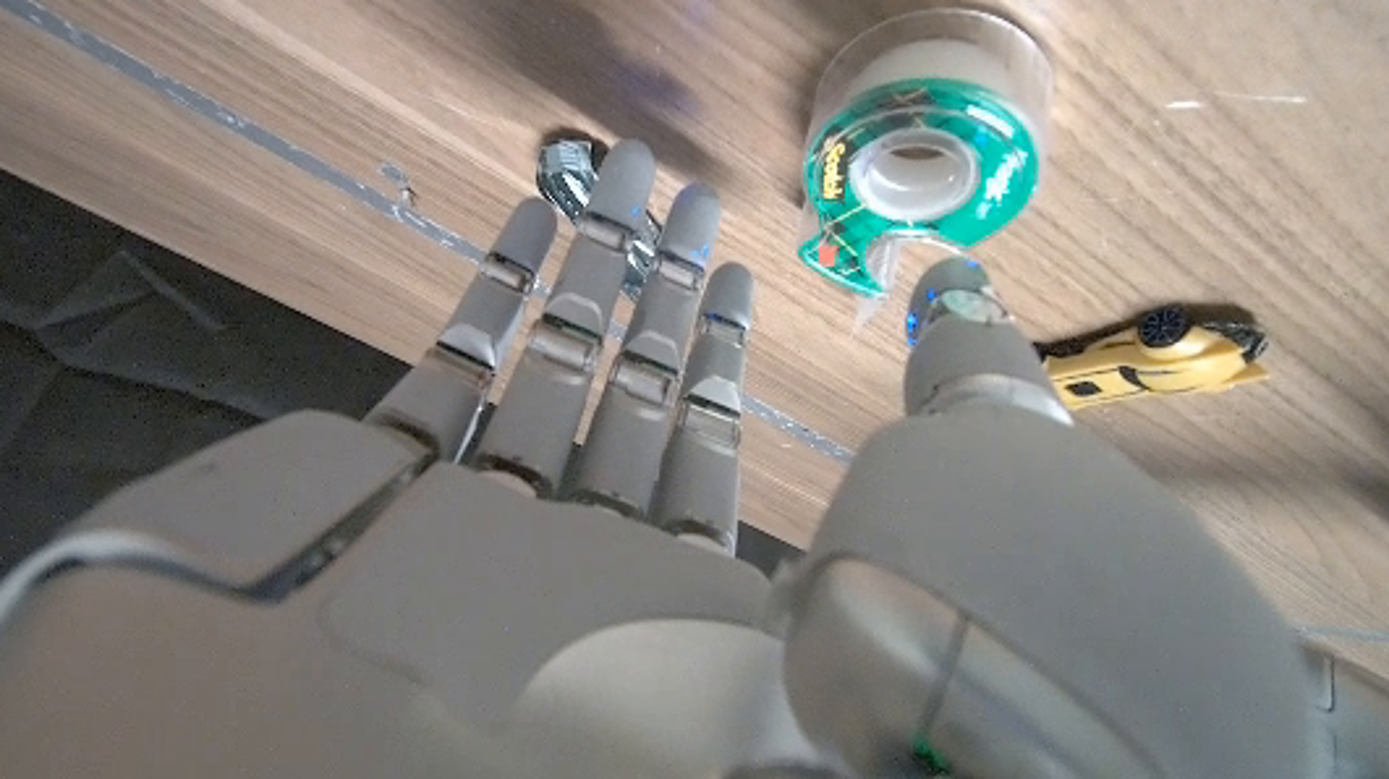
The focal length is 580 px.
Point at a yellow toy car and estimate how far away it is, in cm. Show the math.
Position in the image: (1149, 354)
Edge pixels: (1147, 310), (1159, 393)
Span in pixels = √((1159 − 1147)² + (393 − 310)²) = 84 px
Actual span ≈ 2.7 cm
Depth = focal length × actual span / span in pixels = 580 × 2.7 / 84 = 18.6 cm
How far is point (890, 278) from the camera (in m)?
0.188
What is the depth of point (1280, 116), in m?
0.131
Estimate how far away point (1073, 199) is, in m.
0.166
